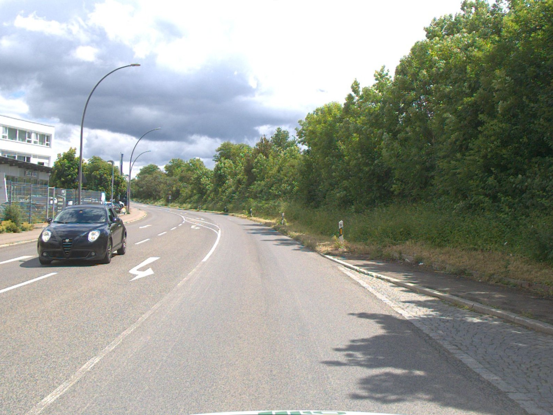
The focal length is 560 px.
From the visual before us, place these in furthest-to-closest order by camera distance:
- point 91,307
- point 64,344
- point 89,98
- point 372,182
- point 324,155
1. point 89,98
2. point 324,155
3. point 372,182
4. point 91,307
5. point 64,344

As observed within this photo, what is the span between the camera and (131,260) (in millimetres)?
15086

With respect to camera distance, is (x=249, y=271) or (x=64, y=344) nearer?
(x=64, y=344)

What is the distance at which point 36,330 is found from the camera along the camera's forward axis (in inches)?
266

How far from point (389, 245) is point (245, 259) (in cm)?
543

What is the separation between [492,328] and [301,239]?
17259 millimetres

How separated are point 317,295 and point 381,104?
1877 cm

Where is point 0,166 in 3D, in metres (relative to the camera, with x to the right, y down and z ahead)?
(-27.84, -3.91, 56.04)

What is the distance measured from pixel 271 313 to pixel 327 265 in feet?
23.1

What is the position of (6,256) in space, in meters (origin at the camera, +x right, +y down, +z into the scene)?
(-7.61, 1.32, 15.70)

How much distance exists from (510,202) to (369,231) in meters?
6.60

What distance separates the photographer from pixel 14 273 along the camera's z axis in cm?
1206

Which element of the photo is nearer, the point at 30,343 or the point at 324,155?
the point at 30,343

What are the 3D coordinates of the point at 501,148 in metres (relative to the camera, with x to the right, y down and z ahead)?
(5.93, -1.49, 14.74)

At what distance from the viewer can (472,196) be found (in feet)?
54.5

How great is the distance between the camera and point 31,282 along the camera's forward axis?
10.7 m

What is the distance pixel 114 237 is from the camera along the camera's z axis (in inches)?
582

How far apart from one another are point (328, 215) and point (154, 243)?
427 inches

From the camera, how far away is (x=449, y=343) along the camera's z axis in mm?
6437

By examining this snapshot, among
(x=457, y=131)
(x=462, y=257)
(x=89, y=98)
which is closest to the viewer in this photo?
(x=462, y=257)

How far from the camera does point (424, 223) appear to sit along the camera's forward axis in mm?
17492

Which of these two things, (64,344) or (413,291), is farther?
(413,291)

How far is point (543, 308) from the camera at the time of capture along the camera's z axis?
8483 millimetres
